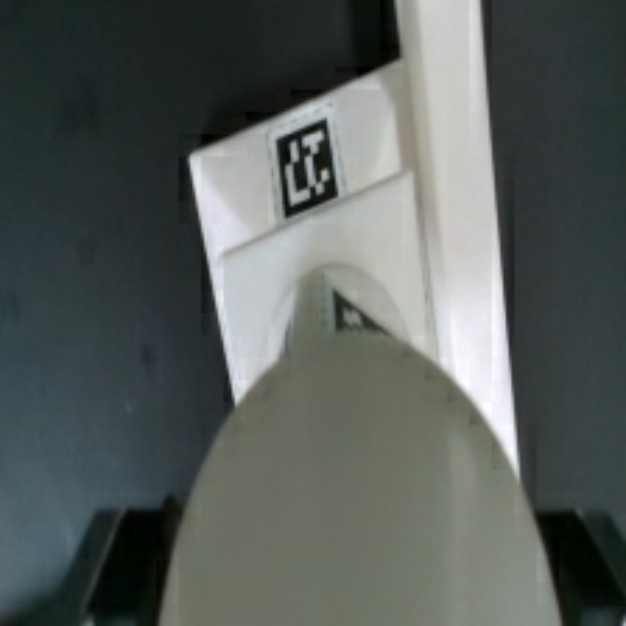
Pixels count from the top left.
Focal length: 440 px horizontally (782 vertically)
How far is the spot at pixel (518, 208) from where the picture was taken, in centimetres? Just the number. 18.9
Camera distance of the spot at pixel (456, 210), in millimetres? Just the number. 155
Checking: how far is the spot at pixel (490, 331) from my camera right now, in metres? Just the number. 0.163
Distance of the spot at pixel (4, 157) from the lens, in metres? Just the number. 0.173
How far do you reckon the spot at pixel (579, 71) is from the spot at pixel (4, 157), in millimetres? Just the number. 232
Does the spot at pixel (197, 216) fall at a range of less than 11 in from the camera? Yes
